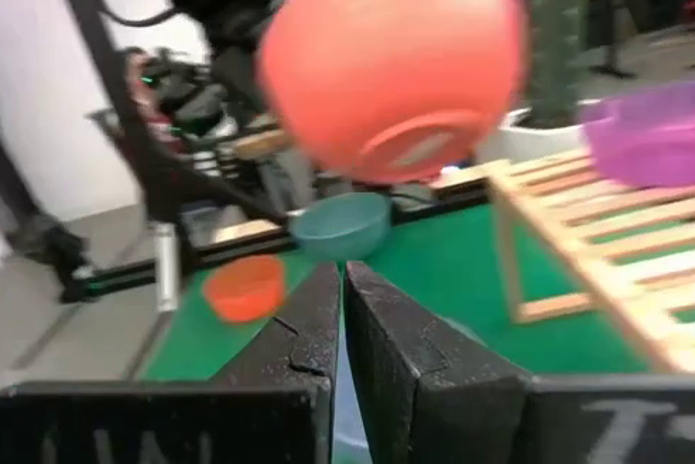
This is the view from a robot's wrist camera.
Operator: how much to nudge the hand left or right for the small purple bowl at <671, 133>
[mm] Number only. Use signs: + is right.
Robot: 230
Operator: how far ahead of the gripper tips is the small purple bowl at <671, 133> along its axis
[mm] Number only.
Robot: 198
